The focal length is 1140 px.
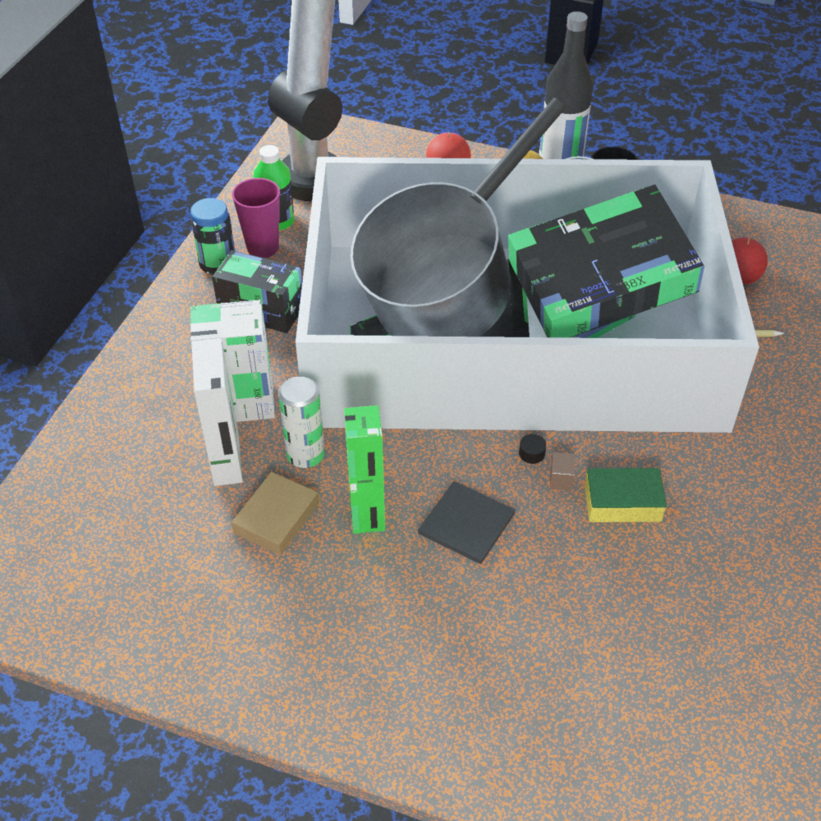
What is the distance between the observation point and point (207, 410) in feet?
4.68

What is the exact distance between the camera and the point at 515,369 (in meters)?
1.51

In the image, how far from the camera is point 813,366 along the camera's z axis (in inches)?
66.38

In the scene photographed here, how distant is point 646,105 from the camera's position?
145.42 inches

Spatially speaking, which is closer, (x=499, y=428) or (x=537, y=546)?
(x=537, y=546)

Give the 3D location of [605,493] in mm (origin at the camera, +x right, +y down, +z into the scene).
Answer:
(254, 108, 1483)

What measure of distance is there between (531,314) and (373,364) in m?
0.35

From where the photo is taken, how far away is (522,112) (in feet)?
12.03

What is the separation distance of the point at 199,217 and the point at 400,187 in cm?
31.3

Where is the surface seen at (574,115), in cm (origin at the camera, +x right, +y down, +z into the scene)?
(26.7, -48.1, 185.8)

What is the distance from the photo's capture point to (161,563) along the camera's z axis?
1.46 metres

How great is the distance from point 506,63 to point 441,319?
2617mm

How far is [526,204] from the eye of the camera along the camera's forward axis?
5.879 feet

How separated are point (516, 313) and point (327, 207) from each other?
0.38 meters

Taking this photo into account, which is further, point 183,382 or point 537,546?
point 183,382

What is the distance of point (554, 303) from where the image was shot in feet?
5.06

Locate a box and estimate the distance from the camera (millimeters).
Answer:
(275, 513), 1478 millimeters
